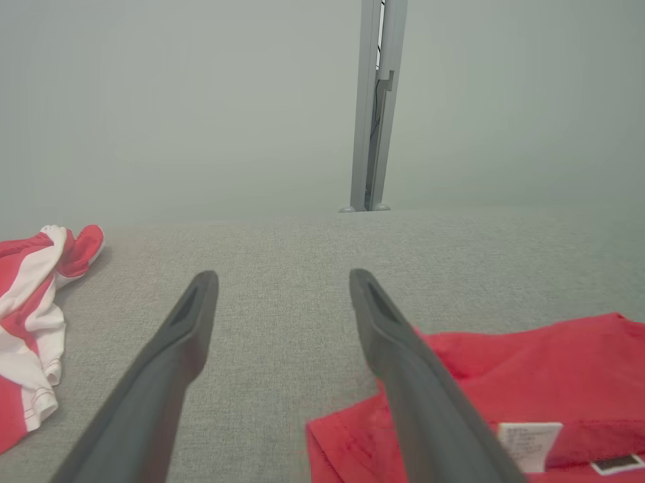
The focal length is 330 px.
[request] Find the distance between the surface at [526, 335] and the surface at [131, 265]. Tell me briefly.
[reply] Close to 349 millimetres.
[request] Based on this photo, what's the distance between the surface at [398, 249] and the surface at [318, 282]? Tell me briefly.
[reply] roughly 101 millimetres
[request] The surface at [630, 424] vs the surface at [408, 120], which is nearer the lens? Answer in a sentence.
[reply] The nearer one is the surface at [630, 424].
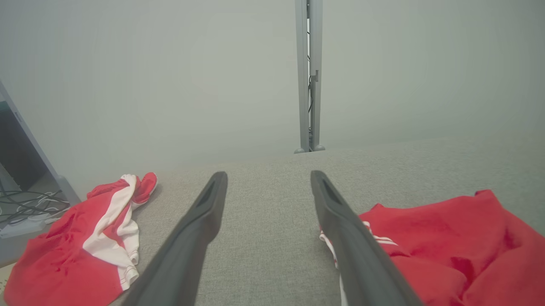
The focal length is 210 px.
[request] Find the distance between the surface at [439, 141] and the surface at [187, 256]. Tell me briefly.
[reply] Close to 573 millimetres.
[request] Based on this photo, what's the distance between the surface at [500, 226] and the surface at [460, 152]? Tell me briefly.
[reply] roughly 263 millimetres
[request] The surface at [219, 31] vs the surface at [460, 152], which is nearer the lens? Answer in a sentence.
[reply] The nearer one is the surface at [460, 152].
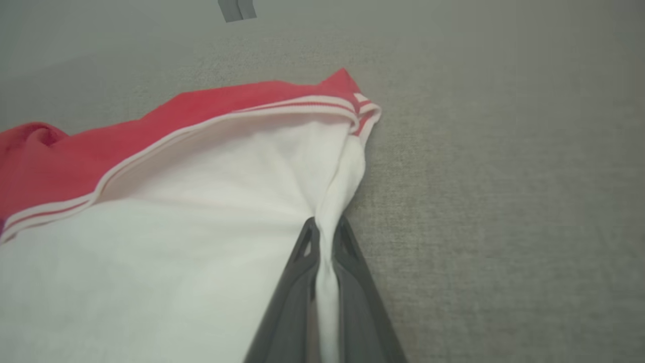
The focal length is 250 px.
[request] Find the distance between the surface at [472, 132] and the surface at [559, 256]. Tell me briefly.
[reply] Close to 63 millimetres.
[request] Based on this photo, what's the distance between the surface at [178, 273] and the surface at [477, 214]? Tell me briefly.
[reply] roughly 120 millimetres
[request] The surface at [88, 156] vs the surface at [188, 50], which is nearer the lens? Answer in a sentence.
[reply] The nearer one is the surface at [88, 156].
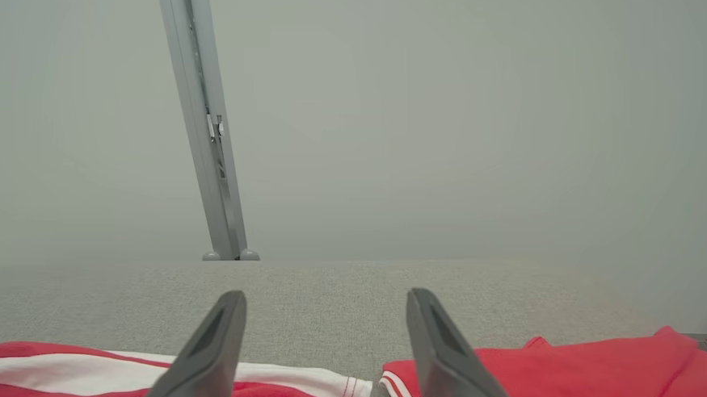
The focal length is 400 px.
[request] Find the distance between the surface at [251, 245] and the surface at [313, 339]. Tell me briefly.
[reply] Close to 502 millimetres.
[request] Based on this photo, what's the distance between the surface at [662, 108] and the surface at [263, 57]? Tell me briefly.
[reply] roughly 630 millimetres
[request] The surface at [313, 339] vs the surface at [4, 104], which is nearer the lens? Answer in a sentence.
[reply] The nearer one is the surface at [313, 339].
